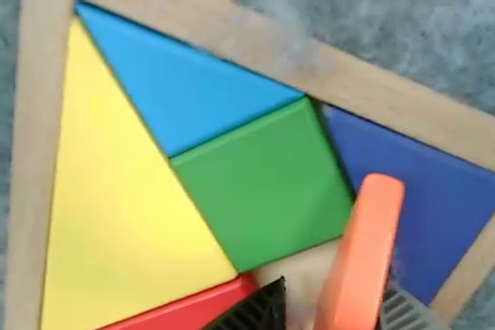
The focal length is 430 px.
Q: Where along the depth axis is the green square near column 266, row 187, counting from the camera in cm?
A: 10.1
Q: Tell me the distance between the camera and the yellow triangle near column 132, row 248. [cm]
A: 11.3
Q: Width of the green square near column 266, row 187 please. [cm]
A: 3.5
